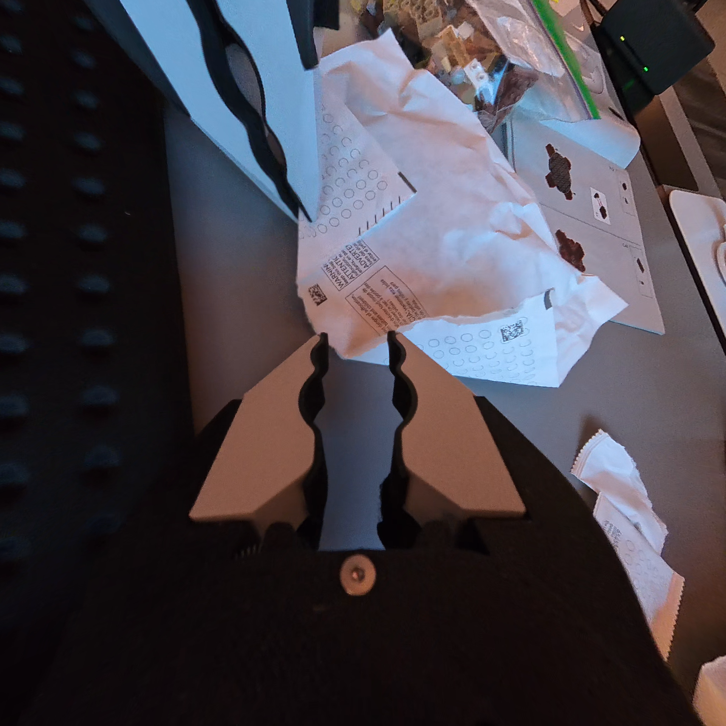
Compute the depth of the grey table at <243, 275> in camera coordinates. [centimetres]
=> Roughly 15.8 cm.
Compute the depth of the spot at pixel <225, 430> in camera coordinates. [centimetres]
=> I'd estimate 8.3 cm.
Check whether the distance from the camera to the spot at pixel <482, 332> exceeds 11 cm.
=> yes
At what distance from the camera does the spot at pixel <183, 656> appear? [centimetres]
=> Roughly 4.2 cm from the viewpoint.
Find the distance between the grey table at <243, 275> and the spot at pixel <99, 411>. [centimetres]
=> About 8.7 cm apart.
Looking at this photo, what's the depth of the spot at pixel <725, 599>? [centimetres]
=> It's 23.1 cm away.
